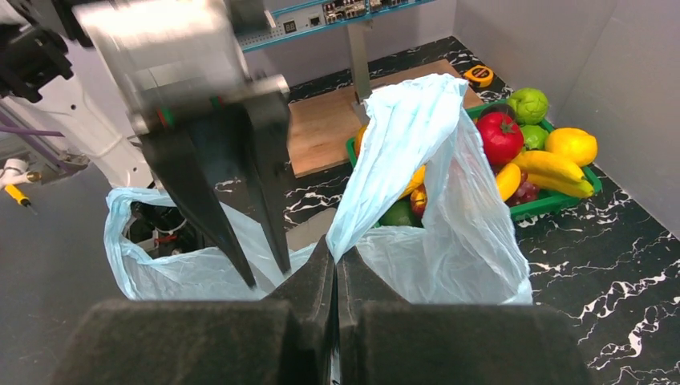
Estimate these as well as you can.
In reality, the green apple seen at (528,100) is 0.06 m wide.
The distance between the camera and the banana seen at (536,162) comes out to 0.55 m.
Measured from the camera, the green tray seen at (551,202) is 0.54 m away.
